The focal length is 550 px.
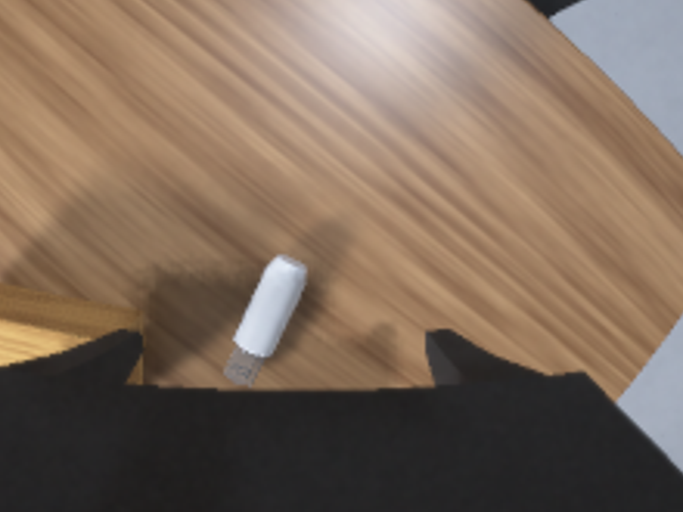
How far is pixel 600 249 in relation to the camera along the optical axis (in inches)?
8.35

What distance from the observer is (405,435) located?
0.241 ft

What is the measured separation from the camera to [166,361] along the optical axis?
0.212 m

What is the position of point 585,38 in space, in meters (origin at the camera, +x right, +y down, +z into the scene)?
(0.472, -0.399, 0.925)

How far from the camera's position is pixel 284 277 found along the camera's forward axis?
193mm

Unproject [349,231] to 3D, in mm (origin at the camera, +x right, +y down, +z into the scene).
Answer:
(3, -9, 205)

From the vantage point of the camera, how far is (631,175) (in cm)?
20.7

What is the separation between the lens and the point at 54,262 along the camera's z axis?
0.663 feet

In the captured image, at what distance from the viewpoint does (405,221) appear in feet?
0.674

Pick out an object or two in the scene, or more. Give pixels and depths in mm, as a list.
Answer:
- plug [265,318]: 195 mm
- block [29,324]: 170 mm

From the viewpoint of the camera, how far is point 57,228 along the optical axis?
199 mm
